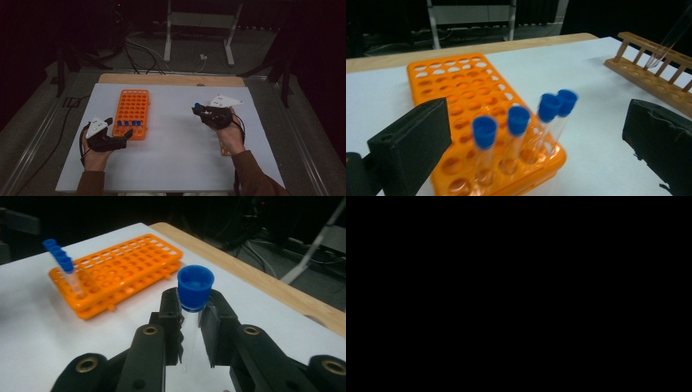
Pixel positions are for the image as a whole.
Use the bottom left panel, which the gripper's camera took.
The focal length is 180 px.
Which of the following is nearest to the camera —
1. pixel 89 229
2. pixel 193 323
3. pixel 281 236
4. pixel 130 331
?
pixel 193 323

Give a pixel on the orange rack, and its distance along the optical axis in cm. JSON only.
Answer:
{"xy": [123, 267], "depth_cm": 34.5}

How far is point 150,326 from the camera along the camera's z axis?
0.073m

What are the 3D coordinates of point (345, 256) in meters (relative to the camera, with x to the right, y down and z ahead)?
(1.523, -0.329, 1.549)

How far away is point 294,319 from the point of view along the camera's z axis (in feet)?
1.063

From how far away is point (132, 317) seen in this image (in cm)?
31.7

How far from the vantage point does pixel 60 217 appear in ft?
2.919

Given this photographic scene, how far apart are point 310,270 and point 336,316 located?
1.446 meters

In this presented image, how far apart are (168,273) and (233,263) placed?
203 mm

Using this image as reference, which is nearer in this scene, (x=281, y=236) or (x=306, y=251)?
(x=281, y=236)

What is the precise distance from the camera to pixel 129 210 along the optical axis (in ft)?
4.094

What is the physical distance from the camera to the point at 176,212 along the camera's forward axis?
1516 millimetres

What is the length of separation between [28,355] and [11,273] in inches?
9.35

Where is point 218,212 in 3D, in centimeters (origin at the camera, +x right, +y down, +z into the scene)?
(36.8, -65.8, 140.9)

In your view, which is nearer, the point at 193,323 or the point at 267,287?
the point at 193,323

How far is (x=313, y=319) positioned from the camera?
0.353m

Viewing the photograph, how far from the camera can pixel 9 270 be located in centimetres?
39.7

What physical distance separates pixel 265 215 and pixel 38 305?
6.771 ft

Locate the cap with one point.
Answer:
(196, 287)
